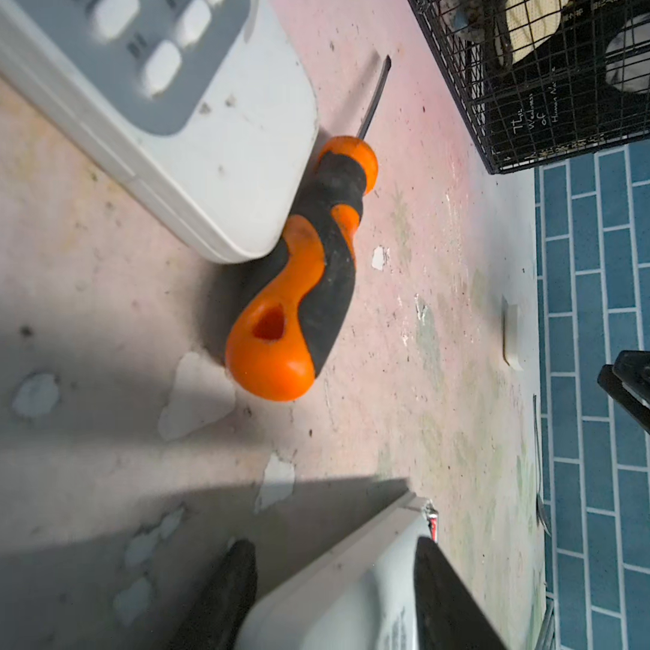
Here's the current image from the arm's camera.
Which direction, right or left, would the screwdriver at (299, 283) need to go to end up on the other side of the white remote control at (127, 26) as seen by the camera? left
When handing tools across in bottom-to-top image order, which of the white remote control at (127, 26) or the screwdriver at (299, 283) passes over last? the white remote control
Which side of the screwdriver at (299, 283), right or left, should a spoon go if it must sit between the screwdriver at (299, 283) and the white remote control at (127, 26) in the picture? left
If the photo is cropped starting at the upper edge, would the white remote control at (127, 26) be removed before the screwdriver at (299, 283)? yes
